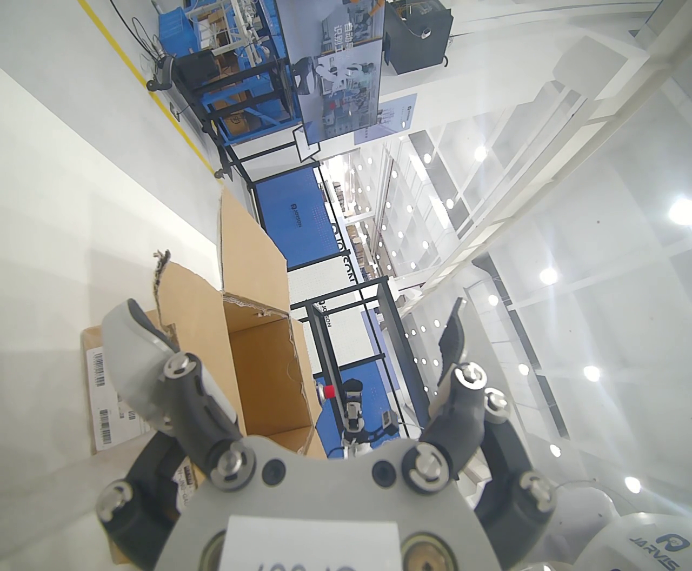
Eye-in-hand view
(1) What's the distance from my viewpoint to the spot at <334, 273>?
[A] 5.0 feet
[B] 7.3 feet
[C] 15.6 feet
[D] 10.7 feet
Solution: D
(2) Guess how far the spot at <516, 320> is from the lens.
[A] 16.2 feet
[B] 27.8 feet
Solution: A
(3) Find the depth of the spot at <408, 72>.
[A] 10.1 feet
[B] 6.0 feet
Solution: A
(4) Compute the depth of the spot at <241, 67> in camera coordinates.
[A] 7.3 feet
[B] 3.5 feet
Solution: A
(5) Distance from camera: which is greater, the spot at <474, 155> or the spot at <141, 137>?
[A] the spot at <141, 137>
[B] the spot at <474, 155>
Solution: B
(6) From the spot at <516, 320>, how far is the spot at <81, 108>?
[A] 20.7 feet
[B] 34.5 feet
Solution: A
